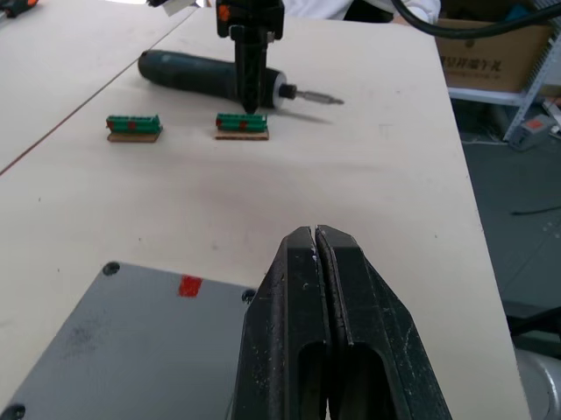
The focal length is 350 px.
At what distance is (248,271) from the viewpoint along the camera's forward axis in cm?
22.1

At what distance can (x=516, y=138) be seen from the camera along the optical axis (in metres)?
1.376

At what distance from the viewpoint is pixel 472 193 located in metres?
0.281

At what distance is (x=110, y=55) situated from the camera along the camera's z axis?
438 mm

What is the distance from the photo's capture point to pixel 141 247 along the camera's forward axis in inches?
9.09

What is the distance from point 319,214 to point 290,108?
15.1 centimetres

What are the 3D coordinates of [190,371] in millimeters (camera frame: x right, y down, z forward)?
(-33, 61, 128)

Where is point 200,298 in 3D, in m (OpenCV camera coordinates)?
(-0.034, 0.039, 0.149)

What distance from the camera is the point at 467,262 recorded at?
0.233 meters

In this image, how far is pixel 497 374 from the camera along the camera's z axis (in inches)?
7.16

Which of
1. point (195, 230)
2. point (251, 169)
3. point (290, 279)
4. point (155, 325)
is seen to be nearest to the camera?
point (290, 279)

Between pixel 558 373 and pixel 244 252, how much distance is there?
275 mm

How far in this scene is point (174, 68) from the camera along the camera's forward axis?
0.360m

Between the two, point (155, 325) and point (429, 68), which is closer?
point (155, 325)

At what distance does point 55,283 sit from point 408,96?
37.8cm

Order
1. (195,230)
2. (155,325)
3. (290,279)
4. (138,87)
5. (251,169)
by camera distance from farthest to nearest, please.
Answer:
(138,87), (251,169), (195,230), (155,325), (290,279)

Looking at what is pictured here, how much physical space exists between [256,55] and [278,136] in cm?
7.4

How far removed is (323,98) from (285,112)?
0.052 meters

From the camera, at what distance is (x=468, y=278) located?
0.733 ft

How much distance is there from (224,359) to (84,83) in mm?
379

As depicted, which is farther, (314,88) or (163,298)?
(314,88)

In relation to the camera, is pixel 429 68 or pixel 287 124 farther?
pixel 429 68

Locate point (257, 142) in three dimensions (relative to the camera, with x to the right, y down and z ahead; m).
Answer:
(-0.021, -0.062, 0.319)
